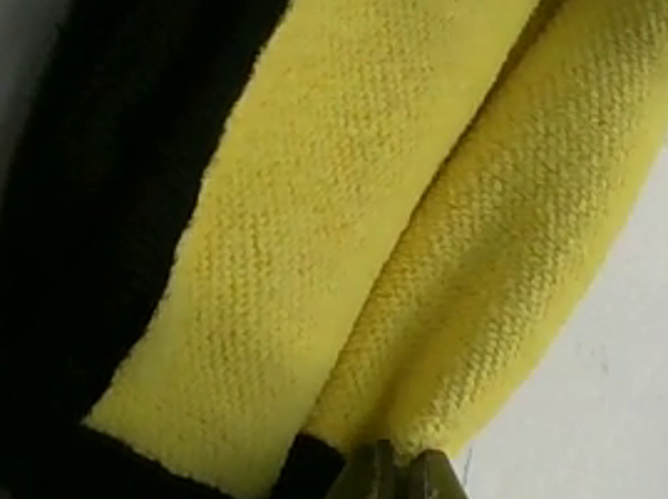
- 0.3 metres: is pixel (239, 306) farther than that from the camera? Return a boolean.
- false
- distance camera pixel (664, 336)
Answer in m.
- 0.353 metres
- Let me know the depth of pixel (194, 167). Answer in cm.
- 11.9 centimetres
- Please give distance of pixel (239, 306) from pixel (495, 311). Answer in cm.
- 4.1 centimetres
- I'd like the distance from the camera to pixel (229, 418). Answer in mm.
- 136 millimetres
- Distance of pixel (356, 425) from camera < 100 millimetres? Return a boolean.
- false
